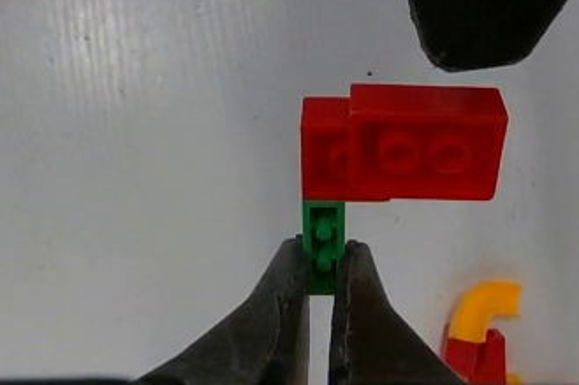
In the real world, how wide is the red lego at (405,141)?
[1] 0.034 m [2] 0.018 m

[2] 0.018 m

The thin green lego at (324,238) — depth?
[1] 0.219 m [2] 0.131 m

[2] 0.131 m

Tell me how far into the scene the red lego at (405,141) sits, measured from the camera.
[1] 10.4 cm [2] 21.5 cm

[1] 10.4 cm

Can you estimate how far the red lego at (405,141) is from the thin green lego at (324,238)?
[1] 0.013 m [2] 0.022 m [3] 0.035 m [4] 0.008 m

[3] 0.035 m

